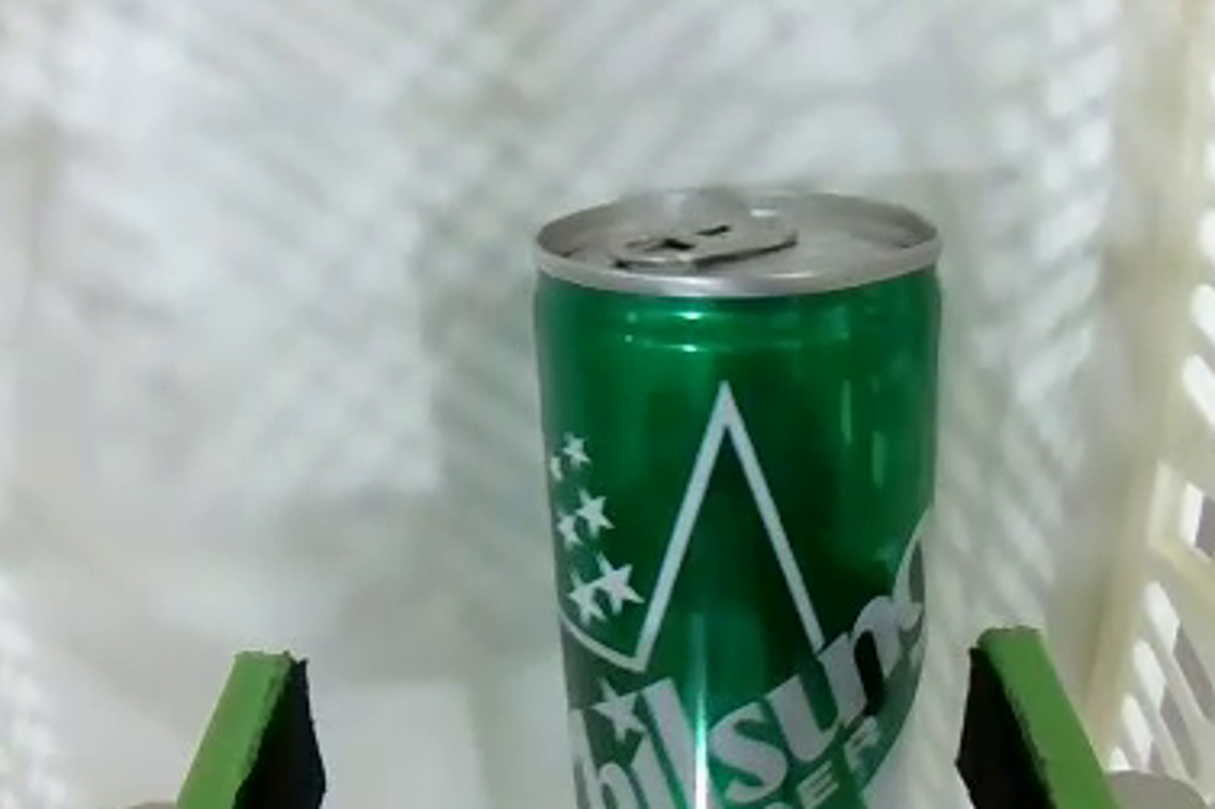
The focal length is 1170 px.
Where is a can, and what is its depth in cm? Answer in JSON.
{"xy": [733, 336], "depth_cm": 12.5}
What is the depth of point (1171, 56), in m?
0.17
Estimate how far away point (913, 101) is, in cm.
17.2
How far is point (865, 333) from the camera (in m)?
0.13
